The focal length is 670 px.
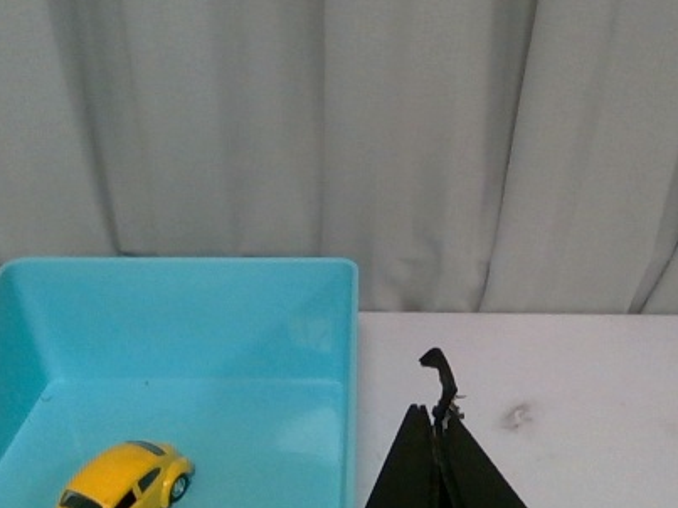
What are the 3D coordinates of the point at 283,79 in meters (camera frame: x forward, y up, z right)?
(0.459, 0.118, -0.037)

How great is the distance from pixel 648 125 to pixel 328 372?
0.286 meters

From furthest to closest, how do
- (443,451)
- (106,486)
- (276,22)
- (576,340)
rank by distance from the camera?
(576,340) → (276,22) → (106,486) → (443,451)

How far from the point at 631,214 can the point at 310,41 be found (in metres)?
0.271

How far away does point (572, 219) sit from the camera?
1.671ft

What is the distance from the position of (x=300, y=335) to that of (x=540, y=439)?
0.183 metres

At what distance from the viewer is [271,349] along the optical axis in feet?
1.608

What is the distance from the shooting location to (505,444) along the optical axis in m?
0.452

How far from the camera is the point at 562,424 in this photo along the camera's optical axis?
0.467 meters

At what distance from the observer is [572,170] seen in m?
0.481

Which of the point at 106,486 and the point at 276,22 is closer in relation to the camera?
the point at 106,486

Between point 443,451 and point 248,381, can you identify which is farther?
point 248,381

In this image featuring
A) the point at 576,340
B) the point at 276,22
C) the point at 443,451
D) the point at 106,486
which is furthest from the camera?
the point at 576,340

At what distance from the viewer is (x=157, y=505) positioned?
15.06 inches

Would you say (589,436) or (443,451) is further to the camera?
(589,436)

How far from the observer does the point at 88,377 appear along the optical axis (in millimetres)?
506

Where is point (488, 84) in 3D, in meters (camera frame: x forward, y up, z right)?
(0.456, 0.115, 0.102)

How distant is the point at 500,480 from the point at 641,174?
0.456 m

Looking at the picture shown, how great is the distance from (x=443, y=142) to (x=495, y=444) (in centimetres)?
21.3

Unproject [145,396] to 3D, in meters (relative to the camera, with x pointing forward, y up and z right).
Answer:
(0.490, -0.104, -0.141)

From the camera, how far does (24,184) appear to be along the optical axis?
50.6cm

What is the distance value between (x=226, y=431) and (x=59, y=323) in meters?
0.145

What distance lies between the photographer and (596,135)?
1.517ft
